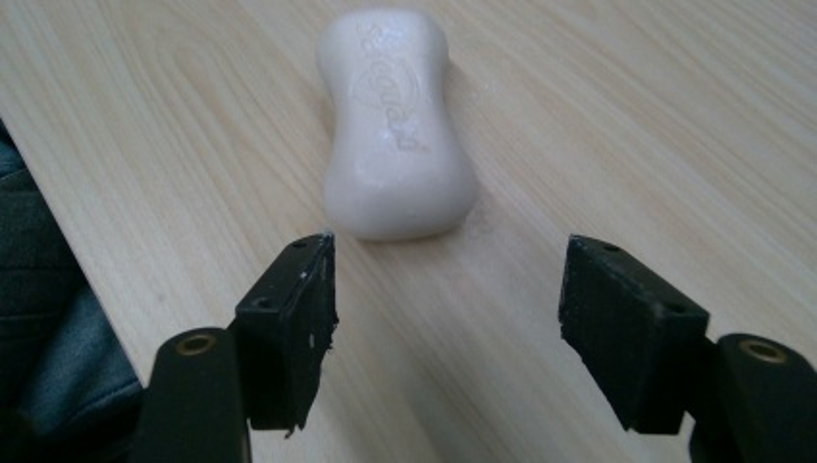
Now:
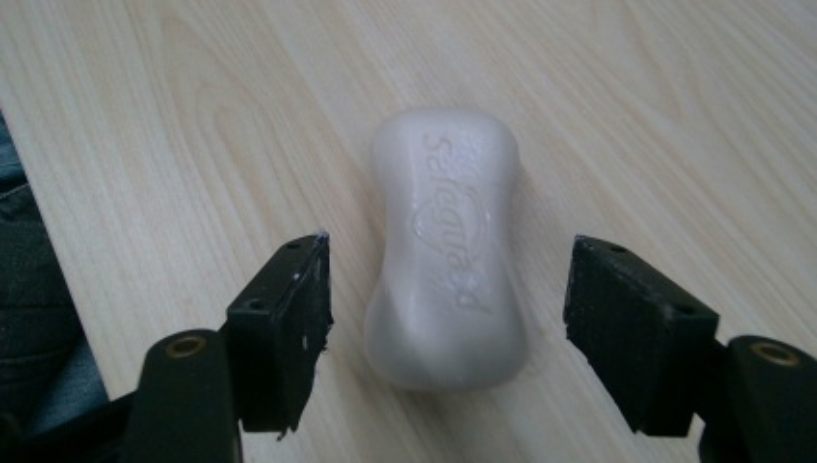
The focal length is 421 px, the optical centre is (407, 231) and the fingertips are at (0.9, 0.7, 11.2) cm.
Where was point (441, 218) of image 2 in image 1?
[378, 84]
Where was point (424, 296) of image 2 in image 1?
[368, 144]
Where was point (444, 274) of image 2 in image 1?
[384, 125]
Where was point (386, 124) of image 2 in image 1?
[323, 31]
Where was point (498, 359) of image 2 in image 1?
[441, 192]
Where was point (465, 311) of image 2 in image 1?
[406, 152]
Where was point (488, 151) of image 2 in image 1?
[415, 30]
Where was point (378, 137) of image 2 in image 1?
[319, 38]
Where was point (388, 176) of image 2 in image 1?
[329, 65]
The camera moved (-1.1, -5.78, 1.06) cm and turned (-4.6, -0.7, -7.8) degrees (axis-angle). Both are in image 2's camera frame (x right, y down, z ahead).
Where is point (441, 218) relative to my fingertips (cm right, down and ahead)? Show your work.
Same point in image 1: (378, 84)
Lens distortion: small
Corrected for the turn = (378, 84) rotated by (4.6, 0.7, 7.8) degrees = (405, 43)
Parallax in y = 43 - 218 = -175 px
Pixels from centre = 43 - 231 = -188 px
Depth = (focal length * move down - pixels from centre * move ahead) / parallax = (421 * (-5.78) - (-188) * 1.06) / (-175) = (-2433.38 - (-199.28)) / (-175) = -2234.1 / (-175) = 12.8 cm
Right of the camera = (x - centre x) * depth / focal length = (441 - 407) * 12.8 / 421 = 1.0 cm
Down from the camera = (y - centre y) * depth / focal length = (218 - 231) * 12.8 / 421 = -0.4 cm
Offset = (right, down, depth) - fingertips = (1.0, -0.4, 12.8) - (0.9, 0.7, 11.2) = (0.1, -1.1, 1.6) cm
Between the fingers? no
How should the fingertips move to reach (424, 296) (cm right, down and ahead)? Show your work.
Same point in image 1: (368, 144)
Lens distortion: small
Corrected for the turn = (368, 144) rotated by (4.6, 0.7, 7.8) degrees = (387, 104)
Parallax in y = 104 - 296 = -192 px
Pixels from centre = 104 - 231 = -127 px
Depth = (focal length * move down - pixels from centre * move ahead) / parallax = (421 * (-5.78) - (-127) * 1.06) / (-192) = (-2433.38 - (-134.62)) / (-192) = -2298.76 / (-192) = 12.0 cm
Right of the camera = (x - centre x) * depth / focal length = (424 - 407) * 12.0 / 421 = 0.5 cm
Down from the camera = (y - centre y) * depth / focal length = (296 - 231) * 12.0 / 421 = 1.9 cm
Offset = (right, down, depth) - fingertips = (0.5, 1.9, 12.0) - (0.9, 0.7, 11.2) = (-0.4, 1.2, 0.8) cm
Between the fingers? maybe
